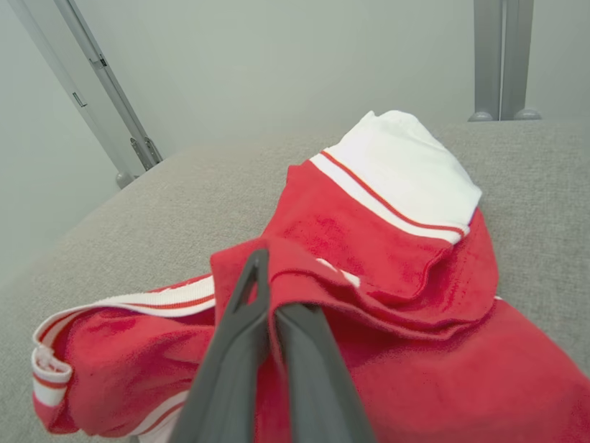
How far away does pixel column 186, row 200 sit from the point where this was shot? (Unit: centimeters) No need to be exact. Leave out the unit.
38

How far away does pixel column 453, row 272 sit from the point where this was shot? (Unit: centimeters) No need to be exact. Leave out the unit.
18

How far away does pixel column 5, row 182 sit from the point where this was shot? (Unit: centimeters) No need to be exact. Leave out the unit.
69

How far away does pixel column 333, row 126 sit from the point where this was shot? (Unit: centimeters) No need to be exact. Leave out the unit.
78

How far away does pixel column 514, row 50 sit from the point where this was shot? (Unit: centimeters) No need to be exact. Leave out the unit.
55

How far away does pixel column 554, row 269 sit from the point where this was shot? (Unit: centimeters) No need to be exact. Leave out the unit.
19

